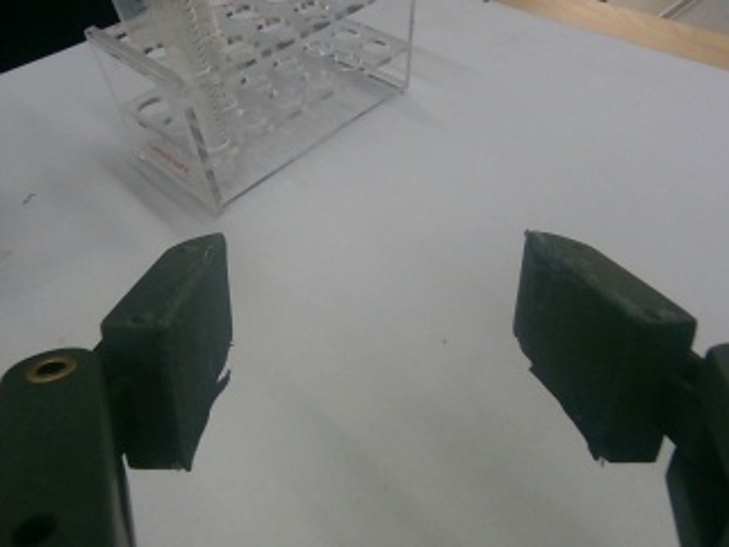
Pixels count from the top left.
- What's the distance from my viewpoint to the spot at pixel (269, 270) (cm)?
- It's about 22.7 cm away.
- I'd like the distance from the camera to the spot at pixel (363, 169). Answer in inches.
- Maybe 10.7 in.
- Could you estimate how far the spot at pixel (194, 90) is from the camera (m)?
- 0.205 m.
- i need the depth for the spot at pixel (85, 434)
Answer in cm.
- It's about 5.5 cm away.
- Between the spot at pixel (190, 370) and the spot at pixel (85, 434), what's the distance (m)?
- approx 0.022 m
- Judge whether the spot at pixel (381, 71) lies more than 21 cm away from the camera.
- Yes.
